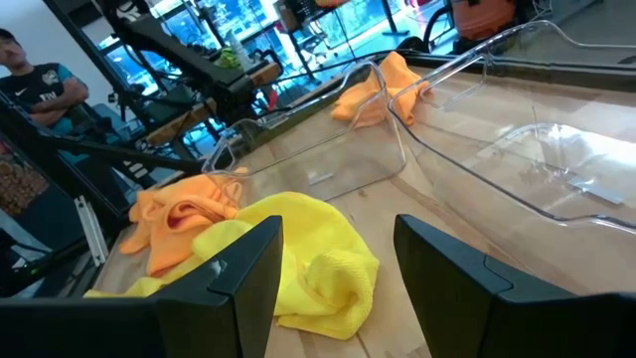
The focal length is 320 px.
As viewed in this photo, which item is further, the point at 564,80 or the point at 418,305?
the point at 564,80

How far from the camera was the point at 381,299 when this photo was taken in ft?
0.855

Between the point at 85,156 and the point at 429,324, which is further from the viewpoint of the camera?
the point at 85,156

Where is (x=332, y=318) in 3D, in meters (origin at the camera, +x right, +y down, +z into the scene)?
(0.011, 0.114, 0.265)

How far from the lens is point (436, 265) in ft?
0.267

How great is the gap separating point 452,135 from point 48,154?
0.834m

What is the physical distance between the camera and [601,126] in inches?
11.97

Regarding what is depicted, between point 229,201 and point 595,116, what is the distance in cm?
47.1

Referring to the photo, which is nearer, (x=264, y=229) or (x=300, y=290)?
(x=264, y=229)

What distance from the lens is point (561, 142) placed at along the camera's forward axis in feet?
1.018

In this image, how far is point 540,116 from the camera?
0.356m

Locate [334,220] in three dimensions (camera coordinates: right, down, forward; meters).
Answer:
(0.017, 0.045, 0.354)

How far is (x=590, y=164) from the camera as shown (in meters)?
0.276

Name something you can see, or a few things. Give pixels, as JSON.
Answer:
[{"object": "person", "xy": [45, 81]}]

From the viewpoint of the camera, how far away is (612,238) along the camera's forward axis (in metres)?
0.220

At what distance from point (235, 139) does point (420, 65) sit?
42.8 centimetres

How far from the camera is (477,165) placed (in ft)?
1.107

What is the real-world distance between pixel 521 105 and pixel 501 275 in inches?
15.62
